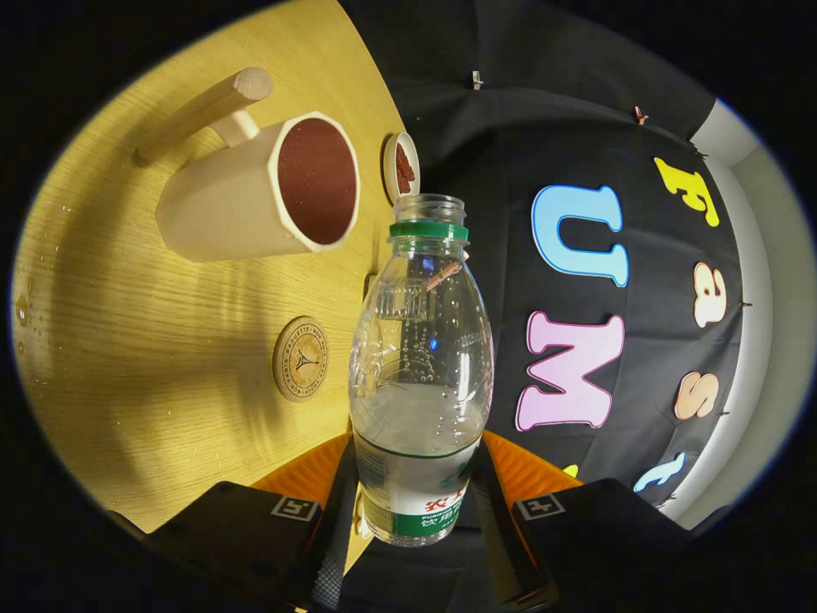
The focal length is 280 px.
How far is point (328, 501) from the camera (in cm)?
7.2
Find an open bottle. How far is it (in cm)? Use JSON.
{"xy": [420, 366], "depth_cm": 9.4}
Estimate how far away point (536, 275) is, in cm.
64.8
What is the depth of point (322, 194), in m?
0.13
